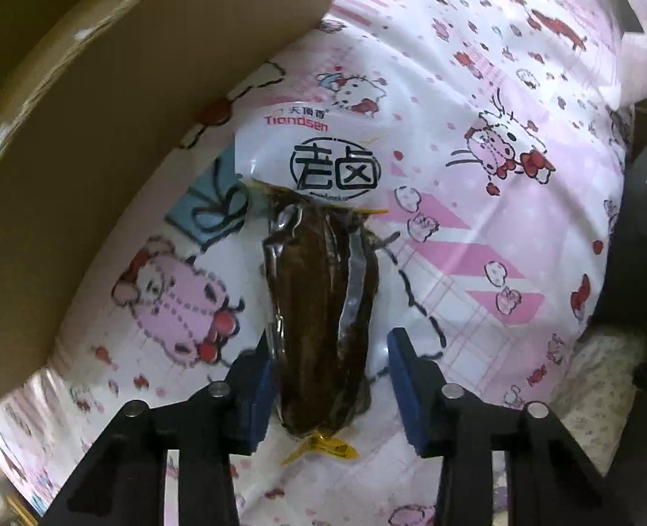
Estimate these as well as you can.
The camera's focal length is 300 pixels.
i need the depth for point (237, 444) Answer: ~64 mm
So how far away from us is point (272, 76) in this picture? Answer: ~132 mm
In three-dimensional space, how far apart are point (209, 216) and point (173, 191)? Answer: ~24 mm
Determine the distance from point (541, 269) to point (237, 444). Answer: ~154 mm
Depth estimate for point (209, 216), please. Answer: ~125 mm
